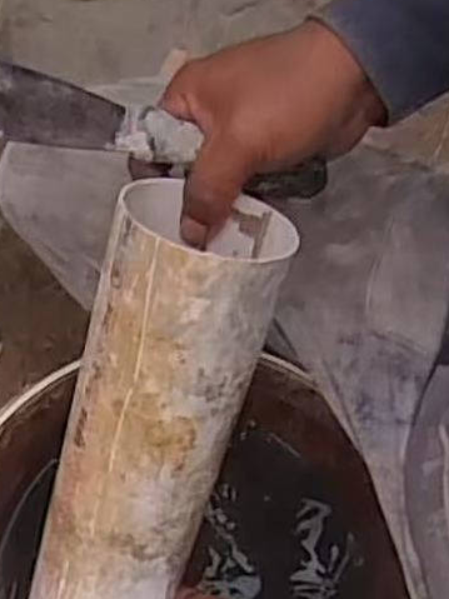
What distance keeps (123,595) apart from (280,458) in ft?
0.690

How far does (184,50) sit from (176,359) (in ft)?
2.206

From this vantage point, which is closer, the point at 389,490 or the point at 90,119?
the point at 90,119

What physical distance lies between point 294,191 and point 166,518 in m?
0.187

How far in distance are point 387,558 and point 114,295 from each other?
1.040ft

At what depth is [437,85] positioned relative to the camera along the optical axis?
19.51 inches

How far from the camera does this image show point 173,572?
522mm

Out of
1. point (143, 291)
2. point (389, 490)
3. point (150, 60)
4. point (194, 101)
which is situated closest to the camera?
point (143, 291)

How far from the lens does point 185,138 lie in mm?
482

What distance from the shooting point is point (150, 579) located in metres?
0.517

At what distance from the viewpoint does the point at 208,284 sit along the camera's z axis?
16.75 inches

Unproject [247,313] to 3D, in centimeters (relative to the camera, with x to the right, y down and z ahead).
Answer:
(1.0, 0.7, 44.0)

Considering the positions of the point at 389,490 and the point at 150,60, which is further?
the point at 150,60

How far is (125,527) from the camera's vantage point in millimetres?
490

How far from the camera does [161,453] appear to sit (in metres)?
0.469

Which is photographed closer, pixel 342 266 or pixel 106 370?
pixel 106 370

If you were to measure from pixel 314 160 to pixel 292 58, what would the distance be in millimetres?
57

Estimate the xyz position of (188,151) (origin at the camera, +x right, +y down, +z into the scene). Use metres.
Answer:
(-0.019, -0.073, 0.481)

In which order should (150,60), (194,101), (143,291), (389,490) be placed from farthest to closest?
(150,60), (389,490), (194,101), (143,291)

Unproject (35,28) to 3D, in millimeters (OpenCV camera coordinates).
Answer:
(-202, -286, 1018)

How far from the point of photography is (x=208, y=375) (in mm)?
450

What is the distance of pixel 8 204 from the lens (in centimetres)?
63.9

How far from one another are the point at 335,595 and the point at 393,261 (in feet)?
0.846
